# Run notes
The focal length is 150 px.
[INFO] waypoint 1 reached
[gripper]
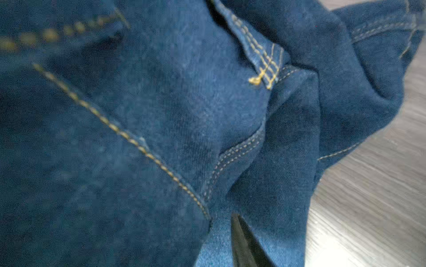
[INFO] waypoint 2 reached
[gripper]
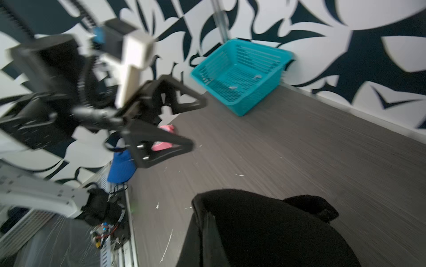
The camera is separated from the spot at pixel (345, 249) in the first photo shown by twelve centimetres.
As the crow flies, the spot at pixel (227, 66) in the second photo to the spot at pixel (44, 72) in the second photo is seventy centimetres.
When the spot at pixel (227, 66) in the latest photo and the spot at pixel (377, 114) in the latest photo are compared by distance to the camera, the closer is the spot at pixel (377, 114) in the latest photo.
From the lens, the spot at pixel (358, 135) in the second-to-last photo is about twelve centimetres away.
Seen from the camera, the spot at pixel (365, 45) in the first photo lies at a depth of eleven centimetres.
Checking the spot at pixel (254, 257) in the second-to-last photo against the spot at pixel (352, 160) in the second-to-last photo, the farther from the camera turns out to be the spot at pixel (352, 160) in the second-to-last photo.
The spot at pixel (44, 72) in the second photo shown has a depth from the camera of eighteen centimetres.
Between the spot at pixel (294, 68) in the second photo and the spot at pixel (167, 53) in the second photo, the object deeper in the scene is the spot at pixel (167, 53) in the second photo.
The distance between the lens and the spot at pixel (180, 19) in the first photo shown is six centimetres.
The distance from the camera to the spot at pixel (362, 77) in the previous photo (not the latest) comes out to eleven centimetres.
